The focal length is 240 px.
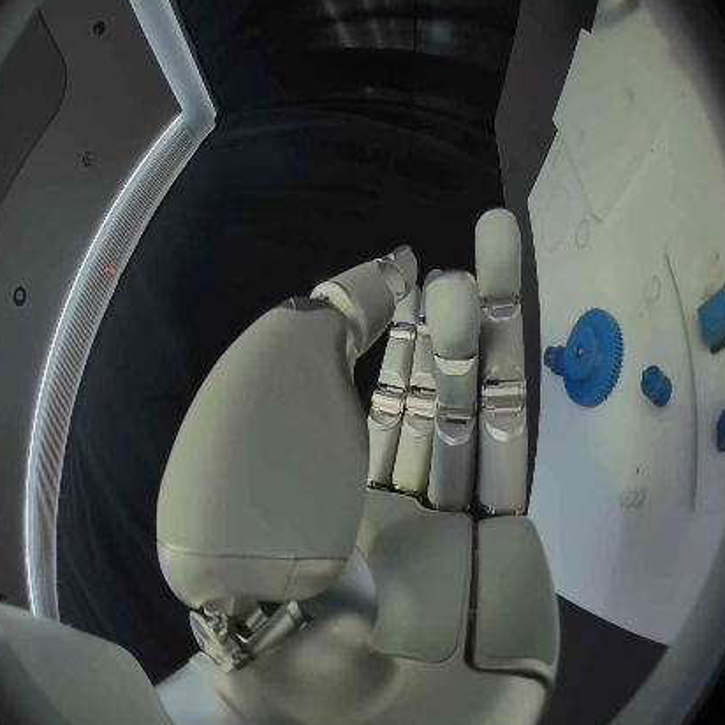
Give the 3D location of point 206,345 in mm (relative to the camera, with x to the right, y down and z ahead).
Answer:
(-512, -41, 690)

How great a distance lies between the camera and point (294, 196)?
81.2 cm

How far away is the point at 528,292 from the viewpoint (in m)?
0.279

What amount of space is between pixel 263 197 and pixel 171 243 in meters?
0.476

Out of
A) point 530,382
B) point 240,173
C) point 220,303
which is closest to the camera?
point 530,382

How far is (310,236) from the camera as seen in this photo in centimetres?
75.8

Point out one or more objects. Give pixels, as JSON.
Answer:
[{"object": "gear", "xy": [593, 351]}]

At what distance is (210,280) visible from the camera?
29.51 inches

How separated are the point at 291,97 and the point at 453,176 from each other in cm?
97.1

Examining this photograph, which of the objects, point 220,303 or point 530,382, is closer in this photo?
point 530,382

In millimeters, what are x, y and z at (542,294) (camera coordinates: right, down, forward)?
(221, -63, 243)

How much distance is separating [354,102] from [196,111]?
0.983 meters

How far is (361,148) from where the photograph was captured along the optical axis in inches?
33.53

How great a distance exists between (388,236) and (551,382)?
641 mm

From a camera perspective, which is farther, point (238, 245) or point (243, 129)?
point (243, 129)

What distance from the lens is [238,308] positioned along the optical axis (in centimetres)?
71.3

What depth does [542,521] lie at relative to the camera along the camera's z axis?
17.0 centimetres

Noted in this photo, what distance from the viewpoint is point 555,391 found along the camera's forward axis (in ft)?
0.650
